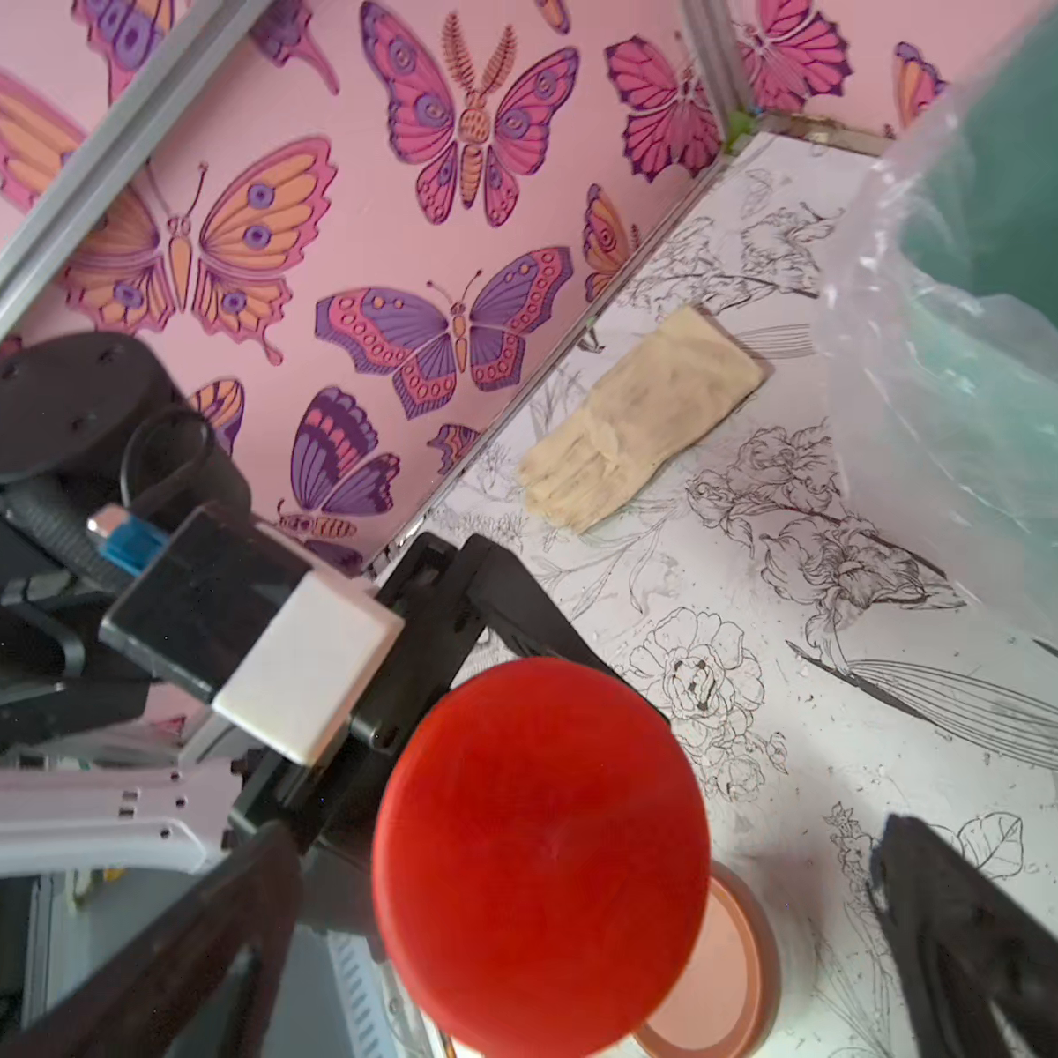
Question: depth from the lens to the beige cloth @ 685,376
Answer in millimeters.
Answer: 566 mm

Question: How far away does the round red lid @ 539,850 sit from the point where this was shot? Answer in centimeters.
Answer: 11.1 cm

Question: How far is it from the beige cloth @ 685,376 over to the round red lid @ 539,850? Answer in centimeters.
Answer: 50.2 cm

